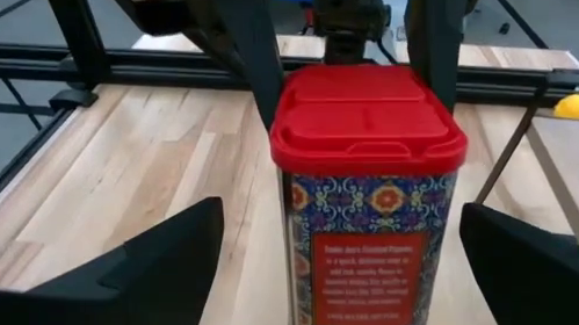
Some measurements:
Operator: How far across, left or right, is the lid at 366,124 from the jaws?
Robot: right by 0.3cm
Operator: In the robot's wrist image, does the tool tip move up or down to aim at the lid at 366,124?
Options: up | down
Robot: up
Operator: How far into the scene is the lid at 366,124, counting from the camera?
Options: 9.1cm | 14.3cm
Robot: 9.1cm
